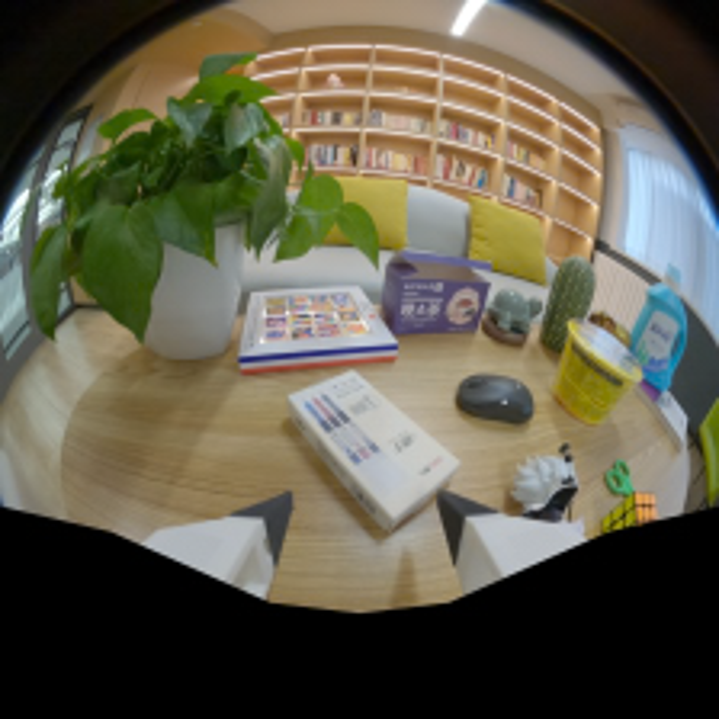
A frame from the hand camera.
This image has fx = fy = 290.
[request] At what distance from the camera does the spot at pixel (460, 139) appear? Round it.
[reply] Maybe 170 cm.
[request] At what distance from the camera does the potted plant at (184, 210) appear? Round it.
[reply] Maybe 16 cm.
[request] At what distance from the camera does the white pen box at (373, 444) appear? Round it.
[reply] Maybe 21 cm.
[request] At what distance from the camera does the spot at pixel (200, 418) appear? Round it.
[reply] Maybe 25 cm.
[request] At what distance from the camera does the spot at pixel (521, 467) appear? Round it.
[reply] Maybe 20 cm.
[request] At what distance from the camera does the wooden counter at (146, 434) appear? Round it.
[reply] Maybe 22 cm.
